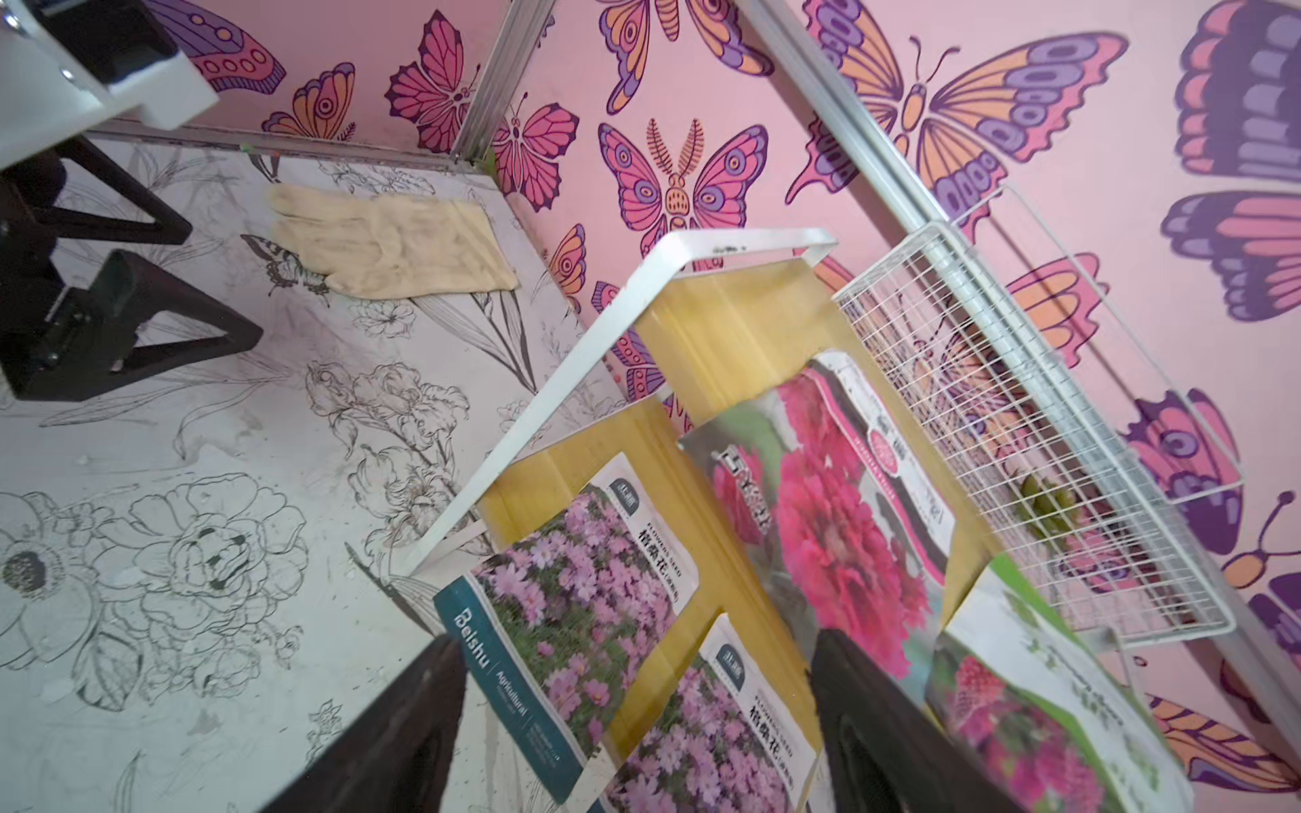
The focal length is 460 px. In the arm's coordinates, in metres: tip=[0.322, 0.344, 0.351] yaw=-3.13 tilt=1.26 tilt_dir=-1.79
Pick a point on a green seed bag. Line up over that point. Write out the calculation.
Green seed bag: pixel (1043, 703)
Going straight down, the gripper lands at: (344, 773)
Offset right in the image ≈ 0.189 m
Offset up in the image ≈ 0.012 m
Image right, in the arm's axes = (cos(yaw), sin(yaw)) = (cos(-3.13), sin(-3.13)) = (-1.000, -0.012)
Image up, in the arm's axes = (-sin(yaw), cos(yaw)) = (0.012, -1.000)
Move = offset right · image right + offset up · image up = 0.189 · (-1.000, -0.012) + 0.012 · (0.012, -1.000) = (-0.189, -0.014) m
Target = tip + move = (0.322, 0.344) + (-0.189, -0.014) = (0.133, 0.330) m
Length of the move = √((-0.189)² + (-0.014)²) = 0.190 m
Lined up before the move (within 0.02 m)? 0.190 ≥ 0.02, so no
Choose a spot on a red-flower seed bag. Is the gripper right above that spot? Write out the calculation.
Red-flower seed bag: pixel (830, 507)
Going straight down, the gripper lands at: (344, 773)
Offset right in the image ≈ 0.089 m
Offset up in the image ≈ 0.063 m
Image right, in the arm's axes = (cos(yaw), sin(yaw)) = (cos(-3.13), sin(-3.13)) = (-1.000, -0.012)
Image up, in the arm's axes = (-sin(yaw), cos(yaw)) = (0.012, -1.000)
Move = offset right · image right + offset up · image up = 0.089 · (-1.000, -0.012) + 0.063 · (0.012, -1.000) = (-0.088, -0.064) m
Target = tip + move = (0.322, 0.344) + (-0.088, -0.064) = (0.234, 0.280) m
Length of the move = √((-0.088)² + (-0.064)²) = 0.109 m
Lined up (within 0.02 m)? 0.109 ≥ 0.02, so no
